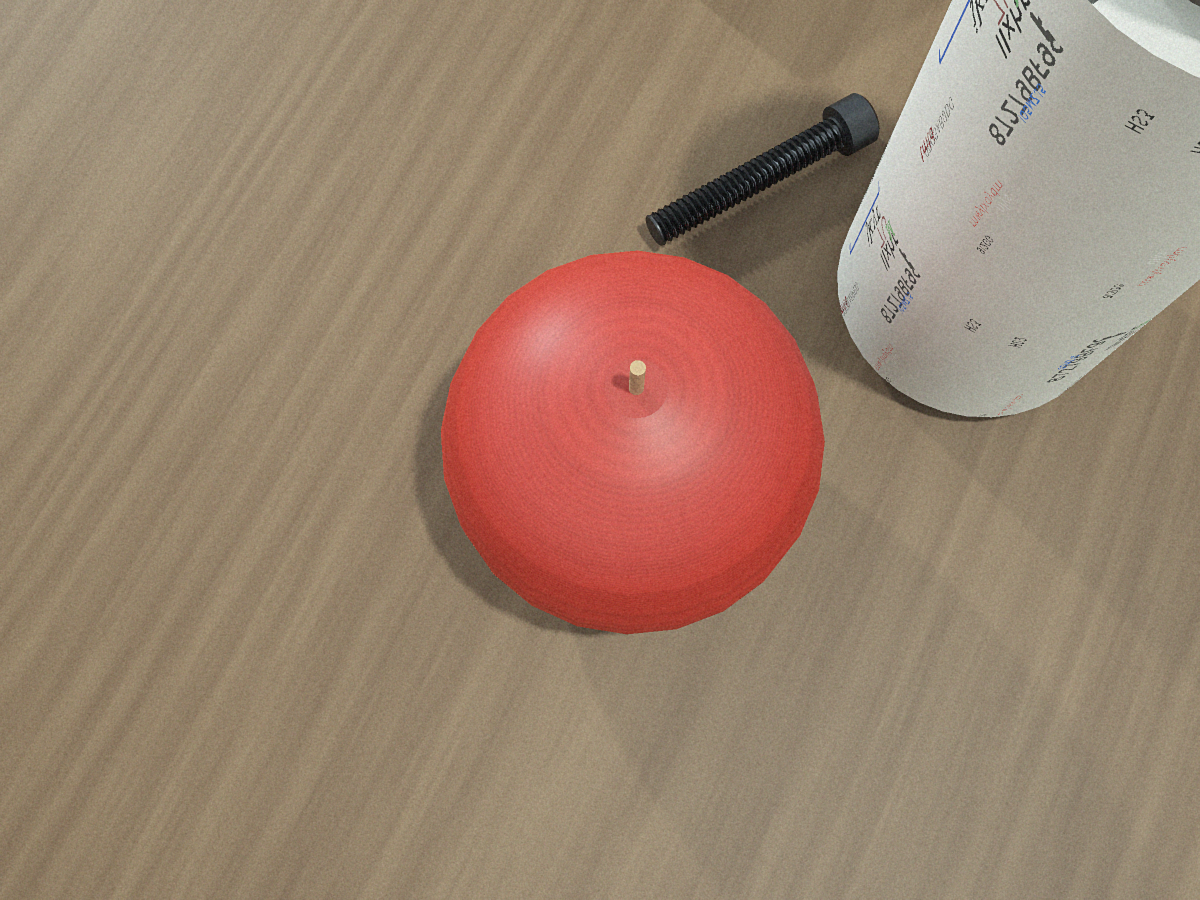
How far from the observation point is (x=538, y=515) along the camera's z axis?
0.201 metres

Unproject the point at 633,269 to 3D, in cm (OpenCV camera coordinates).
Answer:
(0.6, -3.2, 21.1)

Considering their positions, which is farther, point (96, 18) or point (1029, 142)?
point (96, 18)

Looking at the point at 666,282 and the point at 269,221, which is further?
the point at 269,221

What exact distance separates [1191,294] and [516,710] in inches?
7.05

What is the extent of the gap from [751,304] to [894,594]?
0.079 metres

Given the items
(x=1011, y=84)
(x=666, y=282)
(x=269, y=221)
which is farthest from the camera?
(x=269, y=221)

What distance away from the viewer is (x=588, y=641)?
253 millimetres

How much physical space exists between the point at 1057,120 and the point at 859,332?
101 mm

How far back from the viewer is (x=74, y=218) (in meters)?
0.280

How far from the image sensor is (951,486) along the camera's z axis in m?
0.262

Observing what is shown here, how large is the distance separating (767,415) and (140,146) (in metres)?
0.174

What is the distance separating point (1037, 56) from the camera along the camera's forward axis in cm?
15.5

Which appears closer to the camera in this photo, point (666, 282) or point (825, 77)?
point (666, 282)

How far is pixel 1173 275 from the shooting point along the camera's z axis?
0.188m

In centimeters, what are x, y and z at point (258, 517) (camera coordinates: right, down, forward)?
(-7.5, 1.5, 26.1)

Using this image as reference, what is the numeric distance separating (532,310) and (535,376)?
14mm

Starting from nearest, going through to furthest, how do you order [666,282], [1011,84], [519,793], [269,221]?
[1011,84]
[666,282]
[519,793]
[269,221]

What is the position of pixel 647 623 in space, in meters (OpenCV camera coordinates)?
(0.009, 0.031, 0.215)

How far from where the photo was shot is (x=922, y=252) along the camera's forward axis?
21.3 centimetres

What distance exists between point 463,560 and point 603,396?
75 millimetres

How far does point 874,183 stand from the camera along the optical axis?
235 millimetres

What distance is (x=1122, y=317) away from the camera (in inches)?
8.06
